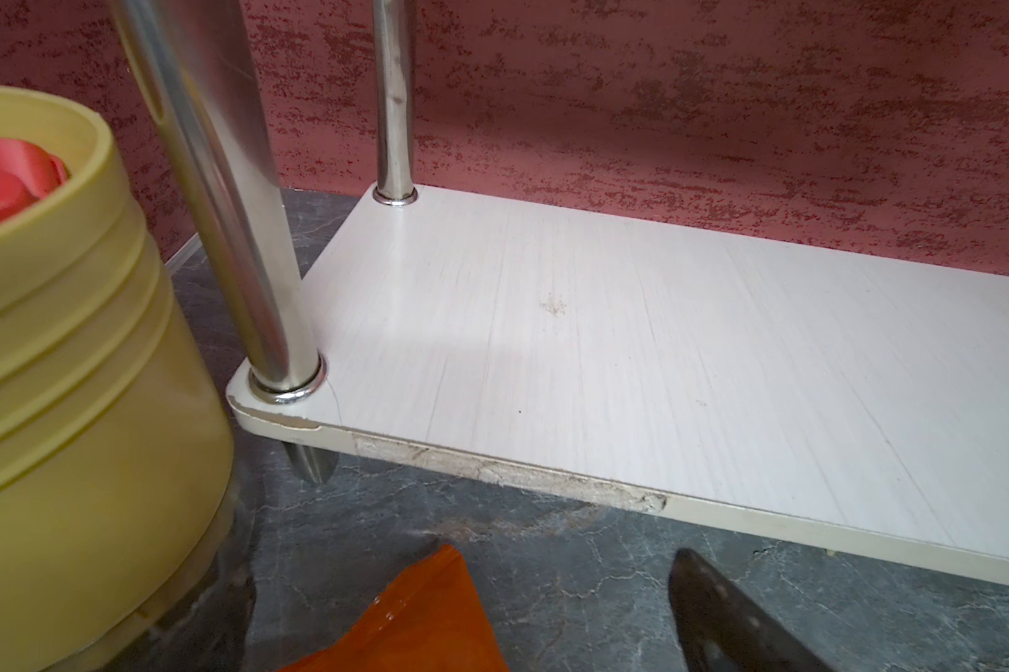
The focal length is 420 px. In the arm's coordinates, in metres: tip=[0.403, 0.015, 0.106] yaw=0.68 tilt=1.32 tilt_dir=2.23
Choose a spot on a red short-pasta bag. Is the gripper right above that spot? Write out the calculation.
Red short-pasta bag: pixel (418, 654)
Going straight down, the gripper lands at: (444, 659)
Offset right in the image ~ -0.009 m
Offset up in the image ~ 0.002 m
Image right, in the arm's axes = (cos(yaw), sin(yaw)) = (cos(0.68), sin(0.68)) = (0.778, 0.629)
Image up, in the arm's axes = (-sin(yaw), cos(yaw)) = (-0.629, 0.778)
Move = offset right * image right + offset up * image up = -0.009 * (0.778, 0.629) + 0.002 * (-0.629, 0.778) = (-0.008, -0.004) m
Goal = tip + move = (0.403, 0.015) + (-0.008, -0.004) = (0.395, 0.011) m
Length of the move = sqrt((-0.008)**2 + (-0.004)**2) = 0.009 m
Lined up (within 0.02 m)? 0.009 < 0.02, so yes
